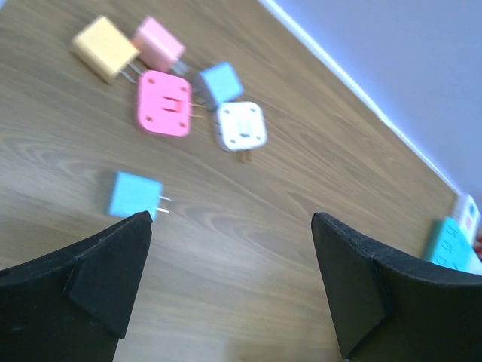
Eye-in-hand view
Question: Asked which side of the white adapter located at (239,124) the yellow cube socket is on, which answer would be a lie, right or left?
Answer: right

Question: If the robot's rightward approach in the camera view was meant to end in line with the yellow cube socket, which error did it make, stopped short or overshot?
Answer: overshot

